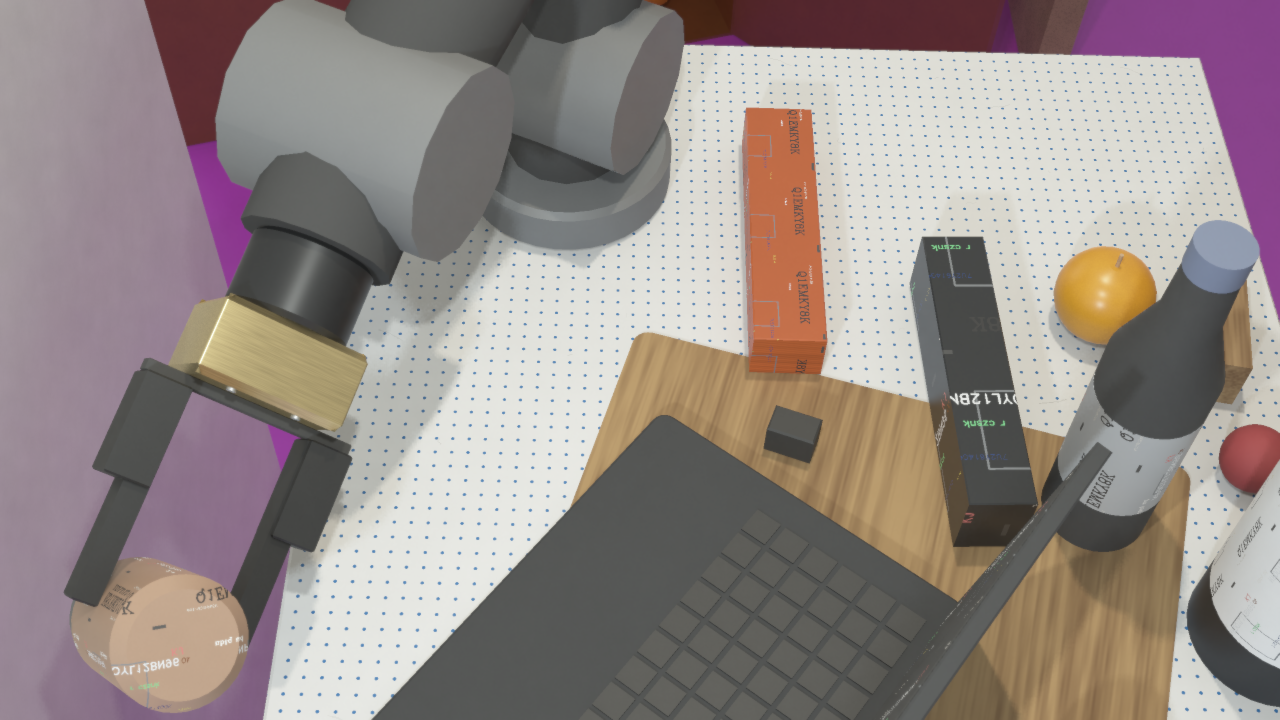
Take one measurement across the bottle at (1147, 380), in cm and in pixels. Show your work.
True span ≈ 5.8 cm
Endpoints: (1101, 357), (1209, 411)
Span in the image = √((1209 - 1101)² + (411 - 357)²) = 121 px
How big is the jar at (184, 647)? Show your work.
True span ≈ 7.3 cm
Endpoints: (106, 589), (231, 683)
Span in the image = √((231 - 106)² + (683 - 589)²) = 156 px
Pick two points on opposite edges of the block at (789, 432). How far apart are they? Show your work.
True span ≈ 2.9 cm
Endpoints: (768, 426), (816, 441)
Span in the image = √((816 - 768)² + (441 - 426)²) = 50 px
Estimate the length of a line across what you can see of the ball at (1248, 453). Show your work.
True span ≈ 3.8 cm
Endpoints: (1230, 482), (1267, 426)
Span in the image = √((1267 - 1230)² + (482 - 426)²) = 67 px
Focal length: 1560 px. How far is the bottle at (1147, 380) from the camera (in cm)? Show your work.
Depth = focal length × true span / span in the image = 1560 × 5.8 / 121 = 74.8 cm
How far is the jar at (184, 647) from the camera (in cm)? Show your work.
Depth = focal length × true span / span in the image = 1560 × 7.3 / 156 = 73.0 cm
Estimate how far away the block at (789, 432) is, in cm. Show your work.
Depth = focal length × true span / span in the image = 1560 × 2.9 / 50 = 90.5 cm
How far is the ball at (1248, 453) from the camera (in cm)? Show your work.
Depth = focal length × true span / span in the image = 1560 × 3.8 / 67 = 88.5 cm
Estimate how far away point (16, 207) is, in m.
0.878
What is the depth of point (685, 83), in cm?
109.8
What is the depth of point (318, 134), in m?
0.749
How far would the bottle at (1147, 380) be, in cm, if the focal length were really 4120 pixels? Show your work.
Depth = focal length × true span / span in the image = 4120 × 5.8 / 121 = 197.5 cm
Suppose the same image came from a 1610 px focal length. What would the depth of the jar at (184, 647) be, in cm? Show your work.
Depth = focal length × true span / span in the image = 1610 × 7.3 / 156 = 75.3 cm
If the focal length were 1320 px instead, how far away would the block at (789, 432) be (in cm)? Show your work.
Depth = focal length × true span / span in the image = 1320 × 2.9 / 50 = 76.6 cm
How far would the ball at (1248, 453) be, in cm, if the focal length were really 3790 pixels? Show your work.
Depth = focal length × true span / span in the image = 3790 × 3.8 / 67 = 215.0 cm
